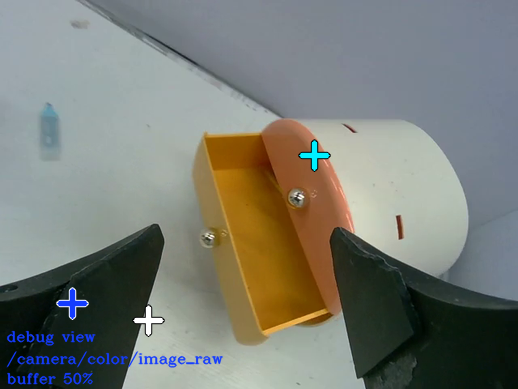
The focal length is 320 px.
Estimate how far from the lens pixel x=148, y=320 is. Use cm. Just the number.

40.4

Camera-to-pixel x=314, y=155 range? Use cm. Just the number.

29.0

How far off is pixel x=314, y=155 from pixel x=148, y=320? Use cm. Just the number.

29.7

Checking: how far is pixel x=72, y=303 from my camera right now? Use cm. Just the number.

8.0

